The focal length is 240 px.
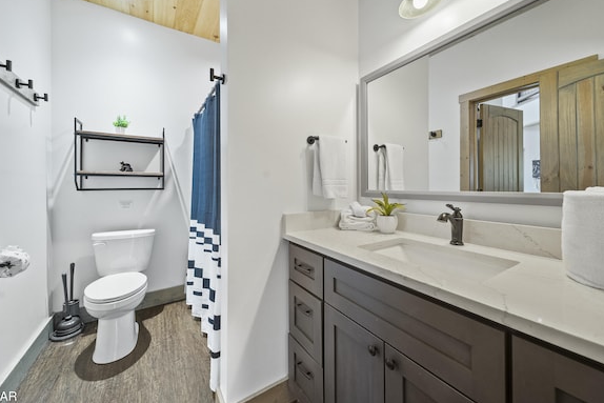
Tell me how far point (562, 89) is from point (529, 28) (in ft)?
0.91

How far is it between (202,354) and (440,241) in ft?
5.47

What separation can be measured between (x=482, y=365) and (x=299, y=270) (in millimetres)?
785

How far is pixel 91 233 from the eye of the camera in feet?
6.75

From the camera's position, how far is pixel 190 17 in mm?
2120

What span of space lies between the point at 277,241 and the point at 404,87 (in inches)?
44.5

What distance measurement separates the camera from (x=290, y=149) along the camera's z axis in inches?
51.7

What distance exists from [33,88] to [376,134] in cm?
222

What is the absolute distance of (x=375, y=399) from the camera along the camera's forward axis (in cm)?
80

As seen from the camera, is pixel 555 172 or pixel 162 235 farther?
pixel 162 235

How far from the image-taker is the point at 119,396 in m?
1.36

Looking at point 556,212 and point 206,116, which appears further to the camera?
point 206,116

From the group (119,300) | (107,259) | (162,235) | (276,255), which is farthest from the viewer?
(162,235)

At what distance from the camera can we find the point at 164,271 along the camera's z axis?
233 centimetres

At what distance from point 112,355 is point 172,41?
2.63 m

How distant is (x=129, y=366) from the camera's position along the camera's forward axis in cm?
157

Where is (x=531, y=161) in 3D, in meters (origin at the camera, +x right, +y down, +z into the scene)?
(0.87, -0.15, 0.88)

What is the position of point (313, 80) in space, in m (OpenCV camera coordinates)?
(0.07, -0.72, 1.39)

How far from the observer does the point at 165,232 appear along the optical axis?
2327 mm

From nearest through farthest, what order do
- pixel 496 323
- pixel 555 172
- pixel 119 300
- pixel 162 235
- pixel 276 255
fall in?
pixel 496 323 → pixel 555 172 → pixel 276 255 → pixel 119 300 → pixel 162 235

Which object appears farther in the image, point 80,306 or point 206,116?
point 80,306

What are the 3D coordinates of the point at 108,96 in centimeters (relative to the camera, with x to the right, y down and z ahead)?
(-167, -92, 207)

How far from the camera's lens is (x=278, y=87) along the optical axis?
1.26 metres
